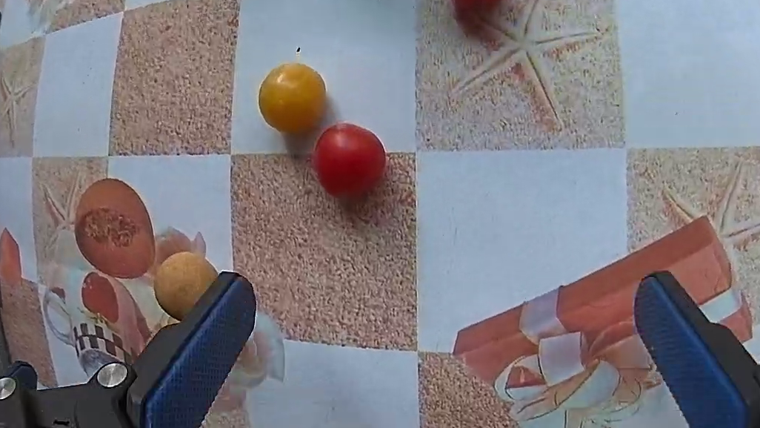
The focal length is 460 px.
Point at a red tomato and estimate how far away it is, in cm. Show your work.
Position in the image: (350, 158)
Opposite edges: (313, 150), (385, 174)
Size in pixels = √((385 − 313)² + (174 − 150)²) = 76 px
Real size ≈ 2.2 cm
Depth = focal length × real size / size in pixels = 460 × 2.2 / 76 = 13.3 cm
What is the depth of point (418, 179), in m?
0.141
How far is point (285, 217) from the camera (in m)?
0.144
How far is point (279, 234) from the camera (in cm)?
14.4
